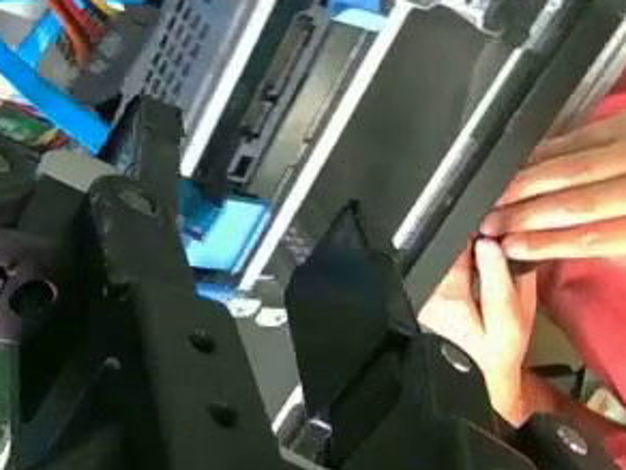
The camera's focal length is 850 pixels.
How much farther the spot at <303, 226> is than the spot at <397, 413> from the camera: 24 cm.
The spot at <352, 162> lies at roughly 34 cm from the camera.
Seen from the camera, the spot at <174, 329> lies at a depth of 9 cm.
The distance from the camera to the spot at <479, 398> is 12 cm.
